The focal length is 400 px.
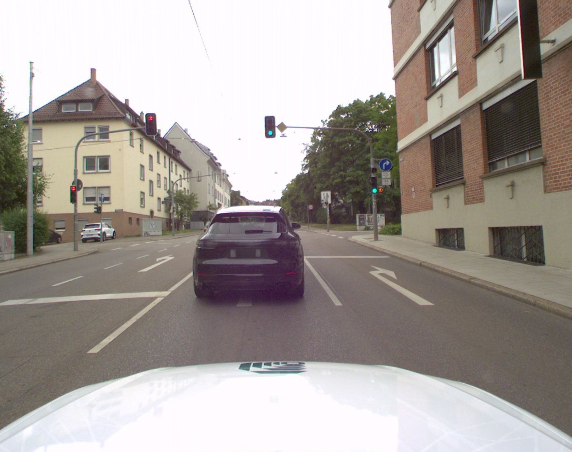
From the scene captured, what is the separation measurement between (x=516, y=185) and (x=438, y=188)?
4763mm

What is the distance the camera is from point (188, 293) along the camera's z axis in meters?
7.63

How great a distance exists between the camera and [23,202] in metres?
20.6

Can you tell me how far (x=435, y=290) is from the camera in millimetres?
7958

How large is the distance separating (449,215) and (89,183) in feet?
108

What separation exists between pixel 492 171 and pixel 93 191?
113 feet

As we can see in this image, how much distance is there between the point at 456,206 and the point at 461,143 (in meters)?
2.11

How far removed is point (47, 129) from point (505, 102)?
1516 inches

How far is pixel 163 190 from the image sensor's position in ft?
166

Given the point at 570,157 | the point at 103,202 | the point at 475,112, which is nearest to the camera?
the point at 570,157

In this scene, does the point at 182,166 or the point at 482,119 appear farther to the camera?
the point at 182,166

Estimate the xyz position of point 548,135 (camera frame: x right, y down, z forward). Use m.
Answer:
(5.99, -2.09, 9.56)

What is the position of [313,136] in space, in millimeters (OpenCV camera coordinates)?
(3373, -11812, 53883)

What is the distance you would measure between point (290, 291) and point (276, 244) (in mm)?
952

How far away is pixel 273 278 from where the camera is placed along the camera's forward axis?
6.56m

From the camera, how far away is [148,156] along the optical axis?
44.8 m

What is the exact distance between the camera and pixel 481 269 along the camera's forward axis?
9.66 metres

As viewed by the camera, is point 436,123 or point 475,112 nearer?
point 475,112

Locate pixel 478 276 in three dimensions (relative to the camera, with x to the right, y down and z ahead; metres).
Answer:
(4.03, 1.04, 8.83)

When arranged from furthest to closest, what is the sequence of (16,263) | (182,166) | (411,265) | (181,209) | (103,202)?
1. (182,166)
2. (181,209)
3. (103,202)
4. (16,263)
5. (411,265)

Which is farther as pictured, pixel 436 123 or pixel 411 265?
pixel 436 123

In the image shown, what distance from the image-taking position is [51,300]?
7.49 meters

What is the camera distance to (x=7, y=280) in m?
10.7
